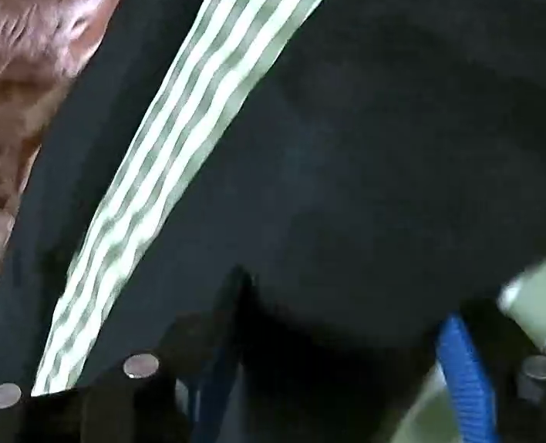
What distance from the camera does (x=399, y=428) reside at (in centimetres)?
11.4

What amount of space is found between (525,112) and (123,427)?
0.343ft

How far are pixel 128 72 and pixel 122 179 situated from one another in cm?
7.5

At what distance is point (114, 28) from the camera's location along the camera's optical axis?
35.9cm

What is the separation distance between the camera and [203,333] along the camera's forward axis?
0.314 feet

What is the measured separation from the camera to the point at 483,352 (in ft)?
0.268

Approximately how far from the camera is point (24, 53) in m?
0.412

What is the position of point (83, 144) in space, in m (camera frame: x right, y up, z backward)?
(-0.147, 0.055, -0.341)

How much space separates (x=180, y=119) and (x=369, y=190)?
17.9 cm

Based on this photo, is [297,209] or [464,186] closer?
[464,186]

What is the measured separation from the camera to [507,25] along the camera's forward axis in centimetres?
10.1

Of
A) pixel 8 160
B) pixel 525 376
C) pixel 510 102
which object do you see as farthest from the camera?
pixel 8 160

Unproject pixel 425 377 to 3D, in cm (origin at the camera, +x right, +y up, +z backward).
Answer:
(3.7, -4.1, -11.2)

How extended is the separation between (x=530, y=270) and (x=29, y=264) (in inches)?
14.90

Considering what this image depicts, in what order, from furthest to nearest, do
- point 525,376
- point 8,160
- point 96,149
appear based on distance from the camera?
point 8,160 → point 96,149 → point 525,376

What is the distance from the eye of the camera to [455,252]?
4.18 inches

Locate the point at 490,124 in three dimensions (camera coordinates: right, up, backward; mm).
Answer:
(51, 22, -101)

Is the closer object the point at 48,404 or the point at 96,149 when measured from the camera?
the point at 48,404

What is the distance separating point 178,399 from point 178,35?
0.265 m

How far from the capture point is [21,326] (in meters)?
0.367

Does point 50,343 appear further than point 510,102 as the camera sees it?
Yes

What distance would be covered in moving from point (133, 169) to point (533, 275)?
264mm

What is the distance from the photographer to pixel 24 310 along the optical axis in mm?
364
